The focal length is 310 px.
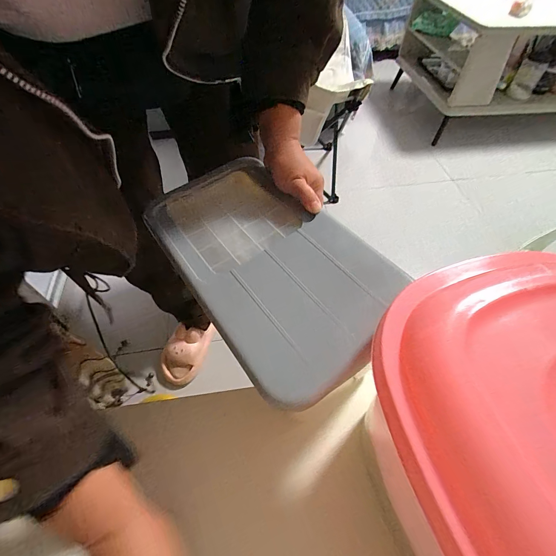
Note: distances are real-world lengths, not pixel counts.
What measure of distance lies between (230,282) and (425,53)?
1.92 meters

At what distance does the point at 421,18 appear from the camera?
1.61m

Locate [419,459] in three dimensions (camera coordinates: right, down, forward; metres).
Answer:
(0.082, 0.105, 0.181)

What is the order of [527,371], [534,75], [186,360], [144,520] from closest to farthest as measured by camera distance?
[527,371]
[144,520]
[186,360]
[534,75]

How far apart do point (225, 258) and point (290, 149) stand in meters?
0.16

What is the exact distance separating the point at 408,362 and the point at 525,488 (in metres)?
0.08

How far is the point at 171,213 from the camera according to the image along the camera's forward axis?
425mm

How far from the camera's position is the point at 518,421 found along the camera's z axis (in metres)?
0.18

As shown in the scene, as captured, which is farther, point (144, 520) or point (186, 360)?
point (186, 360)

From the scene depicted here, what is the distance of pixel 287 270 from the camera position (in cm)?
33.8

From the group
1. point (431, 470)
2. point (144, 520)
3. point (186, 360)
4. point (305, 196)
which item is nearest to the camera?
point (431, 470)

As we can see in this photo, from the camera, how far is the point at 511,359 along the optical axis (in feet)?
0.69

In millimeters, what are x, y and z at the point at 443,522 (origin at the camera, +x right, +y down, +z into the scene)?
(88, 129, 165)

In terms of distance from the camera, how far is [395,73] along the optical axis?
2.01 metres

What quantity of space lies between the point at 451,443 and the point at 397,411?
0.105 ft

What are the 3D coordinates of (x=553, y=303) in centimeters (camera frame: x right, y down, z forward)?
(20.1, 1.9, 22.8)

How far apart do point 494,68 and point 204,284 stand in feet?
5.48

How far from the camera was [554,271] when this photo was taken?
248mm

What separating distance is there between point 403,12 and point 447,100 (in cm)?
96.6

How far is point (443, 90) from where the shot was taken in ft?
4.94

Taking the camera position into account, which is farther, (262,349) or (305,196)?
(305,196)

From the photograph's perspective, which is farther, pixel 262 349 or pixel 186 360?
pixel 186 360

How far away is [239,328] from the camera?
0.30 meters
